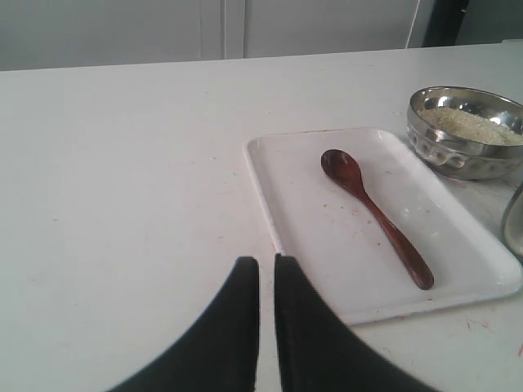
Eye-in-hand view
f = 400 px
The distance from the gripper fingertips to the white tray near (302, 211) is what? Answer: About 31.5 centimetres.
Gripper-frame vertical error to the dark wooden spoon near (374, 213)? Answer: 11.5 centimetres down.
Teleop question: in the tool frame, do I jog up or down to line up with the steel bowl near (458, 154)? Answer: Down.
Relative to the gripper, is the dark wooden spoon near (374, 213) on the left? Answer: Nope.
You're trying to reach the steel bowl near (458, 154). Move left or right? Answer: Right.
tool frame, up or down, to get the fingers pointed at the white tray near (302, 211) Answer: Down.
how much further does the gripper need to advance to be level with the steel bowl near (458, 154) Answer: About 34.1 centimetres.
